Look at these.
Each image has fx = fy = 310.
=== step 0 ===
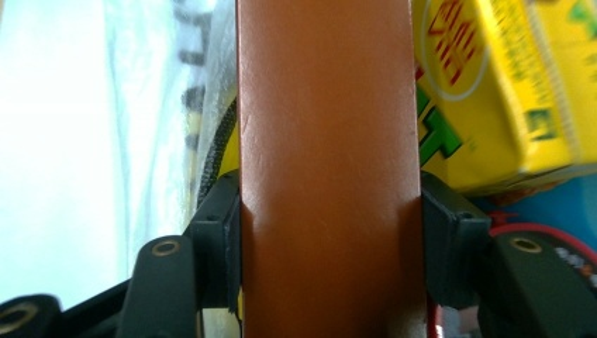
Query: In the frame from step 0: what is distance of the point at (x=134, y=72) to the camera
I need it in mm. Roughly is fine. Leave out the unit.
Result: 172
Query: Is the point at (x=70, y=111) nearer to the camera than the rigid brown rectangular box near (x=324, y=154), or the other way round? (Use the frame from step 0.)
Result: rigid brown rectangular box near (x=324, y=154)
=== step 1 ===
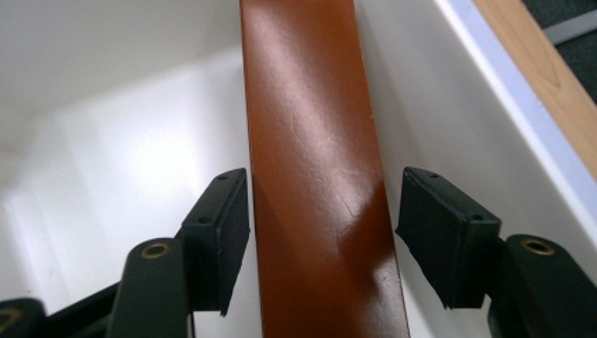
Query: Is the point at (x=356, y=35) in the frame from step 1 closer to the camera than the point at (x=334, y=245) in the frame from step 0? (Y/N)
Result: N.
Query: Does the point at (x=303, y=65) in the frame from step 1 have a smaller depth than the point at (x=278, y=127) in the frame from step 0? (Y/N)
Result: N.
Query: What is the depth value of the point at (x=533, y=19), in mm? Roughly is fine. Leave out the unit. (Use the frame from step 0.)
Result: 69
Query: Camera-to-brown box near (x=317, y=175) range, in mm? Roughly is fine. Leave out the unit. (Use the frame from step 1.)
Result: 95
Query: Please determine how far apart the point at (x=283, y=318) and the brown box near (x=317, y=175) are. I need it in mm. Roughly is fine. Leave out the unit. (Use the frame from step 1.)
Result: 42
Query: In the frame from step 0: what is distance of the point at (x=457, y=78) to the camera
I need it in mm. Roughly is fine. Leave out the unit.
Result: 81
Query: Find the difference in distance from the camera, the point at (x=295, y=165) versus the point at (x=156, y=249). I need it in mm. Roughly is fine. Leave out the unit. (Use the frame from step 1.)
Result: 30
